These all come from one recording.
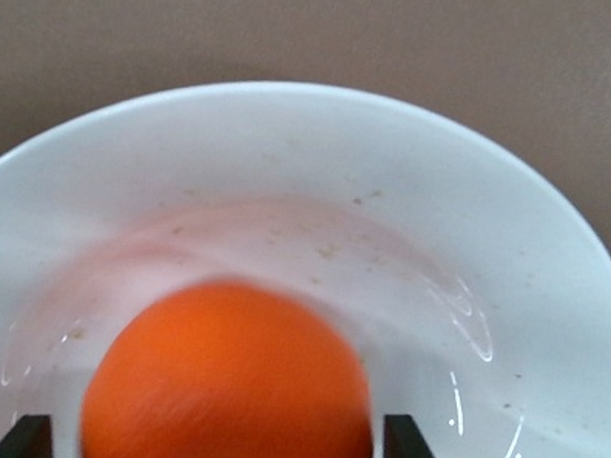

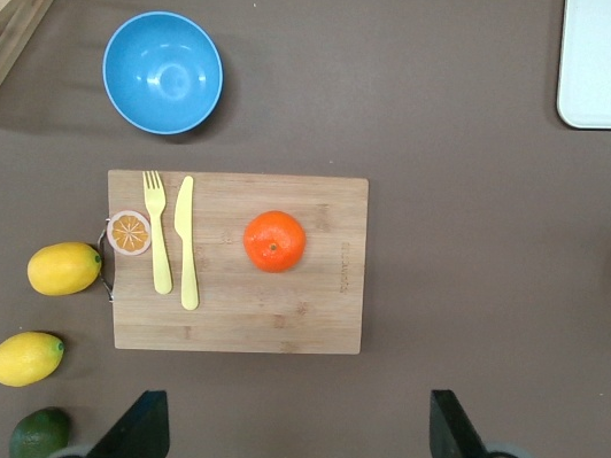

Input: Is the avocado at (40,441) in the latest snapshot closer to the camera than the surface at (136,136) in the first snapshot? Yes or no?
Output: No.
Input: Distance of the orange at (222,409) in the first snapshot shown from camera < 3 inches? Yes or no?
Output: No.
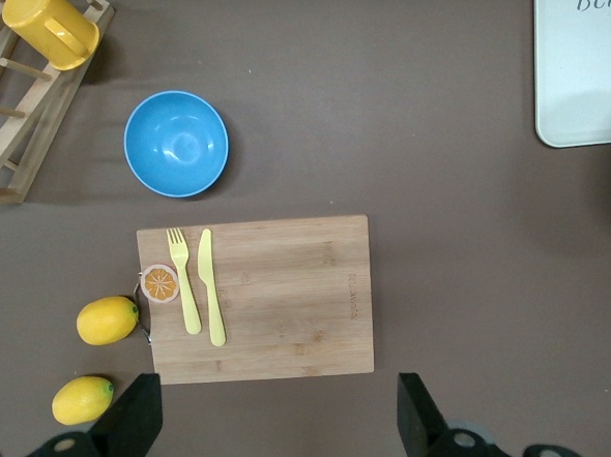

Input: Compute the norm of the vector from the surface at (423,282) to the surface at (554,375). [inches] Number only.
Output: 10.0
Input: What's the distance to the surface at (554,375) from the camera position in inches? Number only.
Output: 24.0
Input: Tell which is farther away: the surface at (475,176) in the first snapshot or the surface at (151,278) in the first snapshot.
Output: surface at (151,278) in the first snapshot
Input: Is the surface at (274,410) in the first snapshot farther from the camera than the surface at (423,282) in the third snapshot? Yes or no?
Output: No.
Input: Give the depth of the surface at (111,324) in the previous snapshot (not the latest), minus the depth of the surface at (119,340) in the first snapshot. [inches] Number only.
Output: 18.5
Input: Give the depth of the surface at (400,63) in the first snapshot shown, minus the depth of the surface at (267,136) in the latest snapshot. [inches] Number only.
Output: -15.8
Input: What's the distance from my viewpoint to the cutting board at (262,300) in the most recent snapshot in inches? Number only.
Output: 23.0
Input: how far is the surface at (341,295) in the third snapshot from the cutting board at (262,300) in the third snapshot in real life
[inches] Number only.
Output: 4.6
